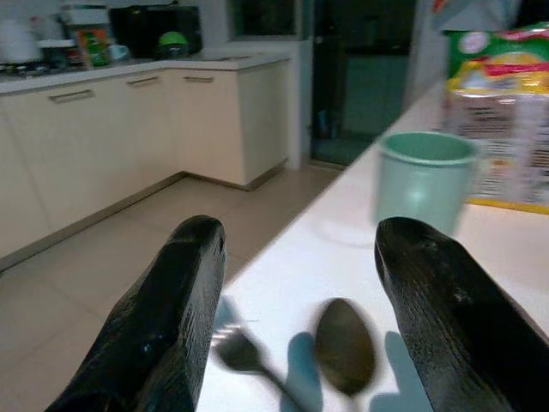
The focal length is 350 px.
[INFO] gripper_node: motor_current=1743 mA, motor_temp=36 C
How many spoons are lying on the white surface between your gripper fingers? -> One spoon
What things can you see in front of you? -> I can see a fork, a spoon, a light green cup and a colourful bag on a white counter, with kitchen cabinets behind.
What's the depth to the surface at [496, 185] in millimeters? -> 337 mm
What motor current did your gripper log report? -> The log reported a motor current of 1743 mA.
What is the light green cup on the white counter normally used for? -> Holding drinks
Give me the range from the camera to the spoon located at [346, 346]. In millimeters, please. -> 200 mm
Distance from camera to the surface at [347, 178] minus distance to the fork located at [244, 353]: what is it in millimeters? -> 221 mm
